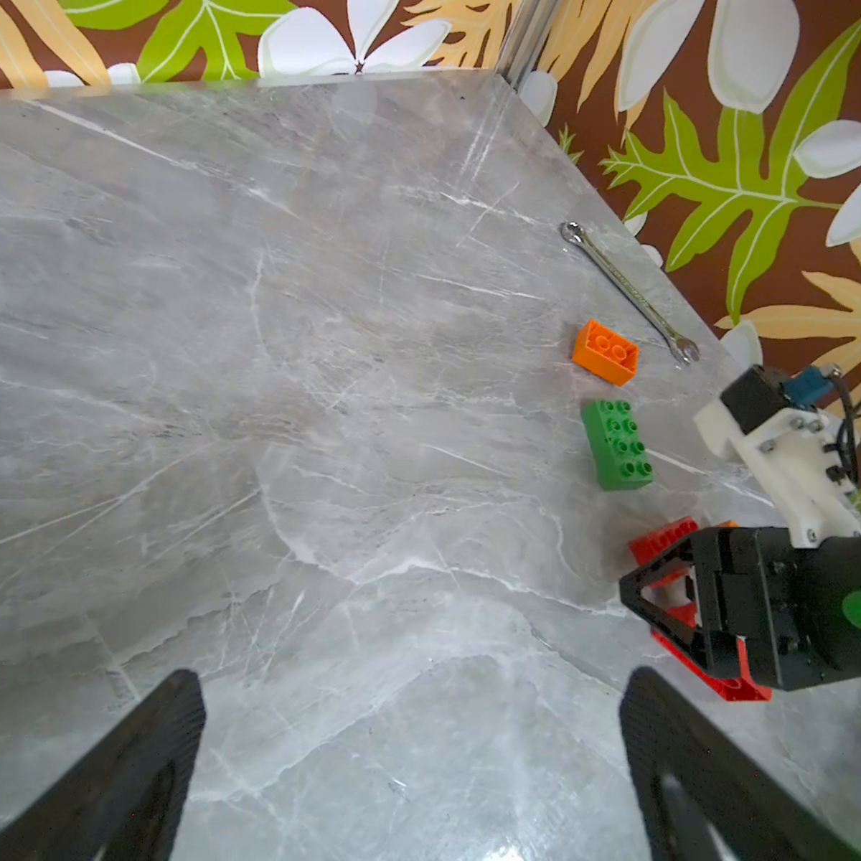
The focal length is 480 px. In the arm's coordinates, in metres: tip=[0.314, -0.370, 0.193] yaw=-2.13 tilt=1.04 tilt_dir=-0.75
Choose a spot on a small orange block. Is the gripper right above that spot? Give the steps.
Small orange block: pixel (603, 351)
Going straight down, the gripper lands at: (300, 720)
Gap right in the image ≈ 0.216 m
Gap up in the image ≈ 0.250 m
Image right, in the arm's axes = (cos(yaw), sin(yaw)) = (cos(-2.13), sin(-2.13)) = (-0.531, -0.848)
Image up, in the arm's axes = (-sin(yaw), cos(yaw)) = (0.848, -0.531)
Move = gap right × image right + gap up × image up = 0.216 × (-0.531, -0.848) + 0.250 × (0.848, -0.531) = (0.097, -0.316) m
Goal = tip + move = (0.314, -0.370) + (0.097, -0.316) = (0.411, -0.686) m
Length of the move = √(0.097² + (-0.316)²) = 0.331 m
Lined up (within 0.02 m)? 0.331 ≥ 0.02, so no
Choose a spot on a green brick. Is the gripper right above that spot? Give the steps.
Green brick: pixel (613, 432)
Going straight down, the gripper lands at: (300, 720)
Gap right in the image ≈ 0.211 m
Gap up in the image ≈ 0.178 m
Image right, in the arm's axes = (cos(yaw), sin(yaw)) = (cos(-2.13), sin(-2.13)) = (-0.531, -0.848)
Image up, in the arm's axes = (-sin(yaw), cos(yaw)) = (0.848, -0.531)
Move = gap right × image right + gap up × image up = 0.211 × (-0.531, -0.848) + 0.178 × (0.848, -0.531) = (0.039, -0.273) m
Goal = tip + move = (0.314, -0.370) + (0.039, -0.273) = (0.353, -0.643) m
Length of the move = √(0.039² + (-0.273)²) = 0.276 m
Lined up (within 0.02 m)? 0.276 ≥ 0.02, so no
